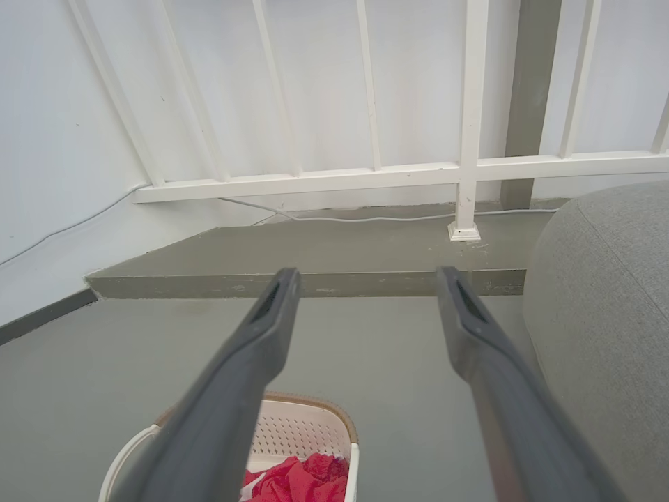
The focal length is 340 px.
The basket at column 300, row 436 — depth in cm? Reply in plain English.
It's roughly 50.0 cm from the lens.
Determine the additional camera distance of pixel column 422, row 357 over pixel column 660, row 288. (in cm) Reply in plain English.
Around 35.7 cm, I think.
Given 28 cm, is pixel column 368, row 468 nearer the camera than that?
No.
For this image, determine the depth of pixel column 9, row 343. (in cm) Reply in plain English.
Estimated at 89.8 cm.
How far back from the lens is pixel column 224, row 293 in cm? Reply in plain English.
89.5 cm or so.
